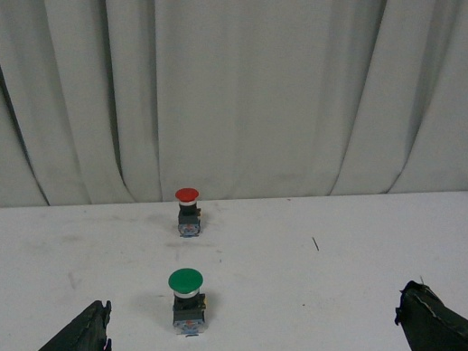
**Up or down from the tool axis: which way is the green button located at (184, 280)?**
Down

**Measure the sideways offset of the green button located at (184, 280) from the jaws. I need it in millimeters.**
Left: 37mm

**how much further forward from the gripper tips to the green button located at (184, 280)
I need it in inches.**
9.2in

